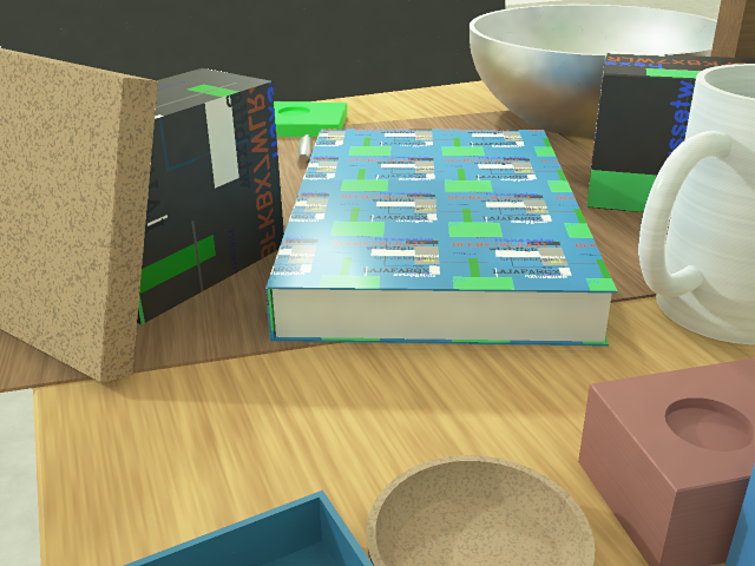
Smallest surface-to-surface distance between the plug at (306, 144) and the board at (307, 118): 1.3 cm
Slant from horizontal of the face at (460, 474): 68°
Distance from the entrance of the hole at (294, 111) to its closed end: 0.3 cm
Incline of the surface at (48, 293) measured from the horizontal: 73°
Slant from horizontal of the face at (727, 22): 90°
